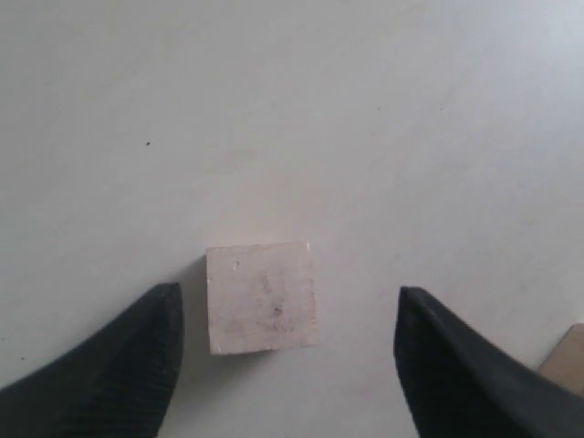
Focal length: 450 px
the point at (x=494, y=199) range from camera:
0.236 m
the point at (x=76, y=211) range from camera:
0.201 m
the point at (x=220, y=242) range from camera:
0.209 m
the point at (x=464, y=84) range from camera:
0.245 m
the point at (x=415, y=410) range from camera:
0.105 m
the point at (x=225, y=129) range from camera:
0.219 m
